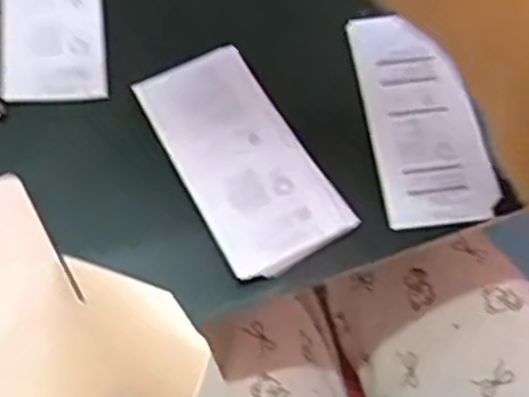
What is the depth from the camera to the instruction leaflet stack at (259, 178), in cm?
40.4
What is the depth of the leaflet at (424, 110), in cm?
42.5
